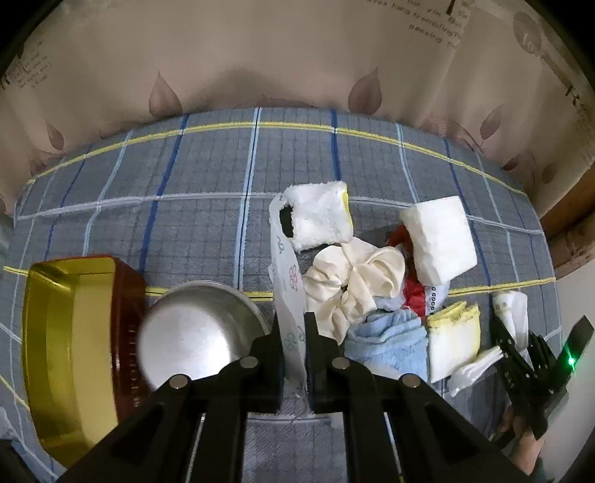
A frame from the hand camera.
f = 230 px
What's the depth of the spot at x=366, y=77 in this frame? 22.4 centimeters.
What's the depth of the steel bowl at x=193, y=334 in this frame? 14.2 centimeters.
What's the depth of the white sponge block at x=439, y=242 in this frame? 16.1 centimeters.
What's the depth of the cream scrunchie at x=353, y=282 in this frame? 18.2 centimeters.
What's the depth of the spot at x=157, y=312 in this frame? 14.6 centimeters.
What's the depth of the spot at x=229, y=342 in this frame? 14.5 centimeters.
